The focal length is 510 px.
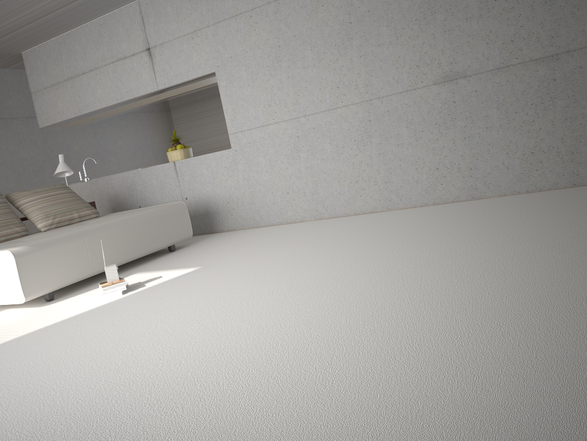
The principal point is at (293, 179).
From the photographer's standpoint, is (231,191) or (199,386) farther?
(231,191)

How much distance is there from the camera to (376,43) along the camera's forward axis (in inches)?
204

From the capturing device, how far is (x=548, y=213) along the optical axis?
147 inches

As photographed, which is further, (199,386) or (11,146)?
(11,146)

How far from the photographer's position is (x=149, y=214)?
5374 mm

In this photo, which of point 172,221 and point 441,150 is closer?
point 441,150

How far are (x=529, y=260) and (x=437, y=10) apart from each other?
2971 mm

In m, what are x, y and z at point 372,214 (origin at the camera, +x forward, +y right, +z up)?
(5.38, 0.84, -0.37)

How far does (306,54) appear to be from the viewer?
557 centimetres

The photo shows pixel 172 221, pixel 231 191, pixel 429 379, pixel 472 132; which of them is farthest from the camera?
pixel 231 191

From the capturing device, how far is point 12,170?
27.2 ft

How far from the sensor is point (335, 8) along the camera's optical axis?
5338mm

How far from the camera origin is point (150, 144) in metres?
11.1

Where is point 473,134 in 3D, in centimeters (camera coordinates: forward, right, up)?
(488, 173, 44)

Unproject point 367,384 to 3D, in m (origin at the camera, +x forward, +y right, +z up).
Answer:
(1.74, 0.25, -0.70)

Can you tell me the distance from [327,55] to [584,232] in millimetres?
3242

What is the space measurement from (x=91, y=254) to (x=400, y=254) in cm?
285

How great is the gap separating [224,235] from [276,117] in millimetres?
1551

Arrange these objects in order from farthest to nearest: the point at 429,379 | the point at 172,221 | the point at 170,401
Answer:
the point at 172,221 > the point at 170,401 > the point at 429,379

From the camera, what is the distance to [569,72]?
14.5 feet

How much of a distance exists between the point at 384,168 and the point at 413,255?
2124 millimetres

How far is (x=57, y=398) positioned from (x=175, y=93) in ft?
17.9

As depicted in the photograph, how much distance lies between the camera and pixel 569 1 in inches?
171
